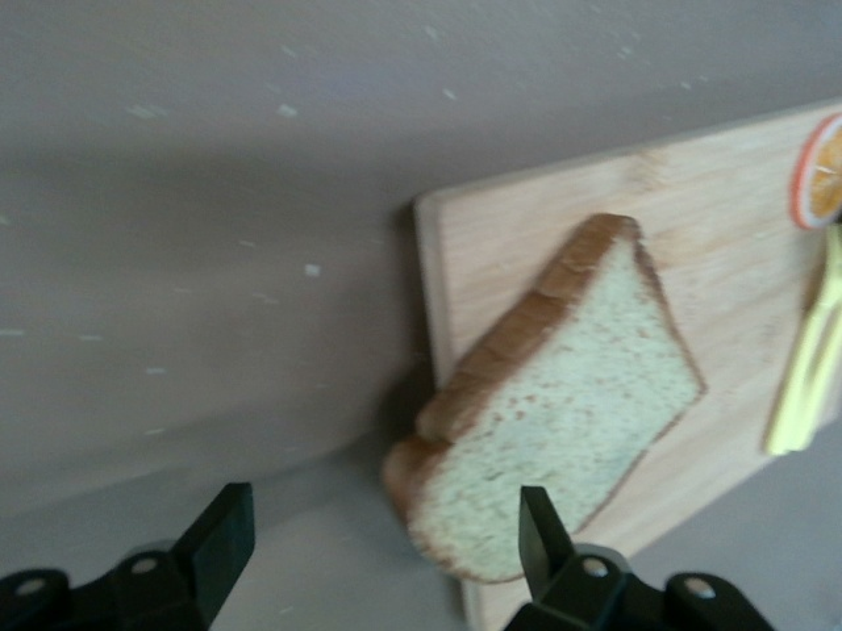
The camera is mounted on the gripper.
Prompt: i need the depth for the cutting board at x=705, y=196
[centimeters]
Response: 22.9 centimeters

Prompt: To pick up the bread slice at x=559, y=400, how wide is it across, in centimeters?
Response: 13.9 centimeters

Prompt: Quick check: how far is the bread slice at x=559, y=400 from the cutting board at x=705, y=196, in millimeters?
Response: 119 millimeters

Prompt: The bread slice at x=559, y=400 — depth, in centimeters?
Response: 19.7 centimeters

